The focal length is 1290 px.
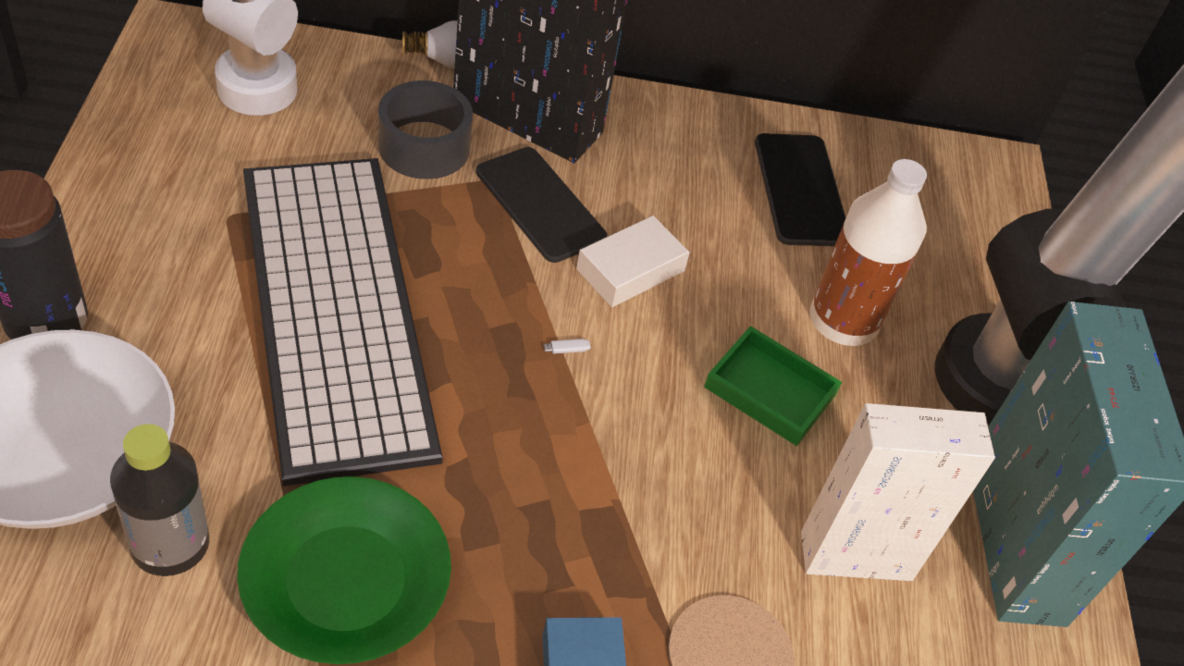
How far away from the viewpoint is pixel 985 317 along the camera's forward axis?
1214mm

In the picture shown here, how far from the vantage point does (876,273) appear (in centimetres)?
113.7

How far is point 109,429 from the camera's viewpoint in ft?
3.440

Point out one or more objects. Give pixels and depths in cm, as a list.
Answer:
- plate (344, 570): 99.7 cm
- bowl (70, 422): 104.8 cm

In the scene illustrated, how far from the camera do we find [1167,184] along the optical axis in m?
0.968

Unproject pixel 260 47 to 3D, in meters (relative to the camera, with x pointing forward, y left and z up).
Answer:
(1.239, 0.319, 0.275)

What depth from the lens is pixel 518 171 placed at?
1.294 meters

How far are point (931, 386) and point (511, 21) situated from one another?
1.734 feet

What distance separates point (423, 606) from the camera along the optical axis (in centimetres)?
97.3

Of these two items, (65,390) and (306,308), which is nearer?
(65,390)

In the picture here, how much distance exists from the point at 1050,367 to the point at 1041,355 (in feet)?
0.068

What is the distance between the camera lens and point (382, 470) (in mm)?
1057

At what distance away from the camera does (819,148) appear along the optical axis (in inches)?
54.19

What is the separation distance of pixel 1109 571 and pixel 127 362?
2.612 ft

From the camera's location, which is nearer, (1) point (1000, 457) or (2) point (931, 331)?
(1) point (1000, 457)

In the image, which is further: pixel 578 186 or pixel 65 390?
pixel 578 186

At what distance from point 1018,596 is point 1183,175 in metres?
0.346

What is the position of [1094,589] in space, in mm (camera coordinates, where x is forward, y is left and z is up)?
(1003, -392, -200)
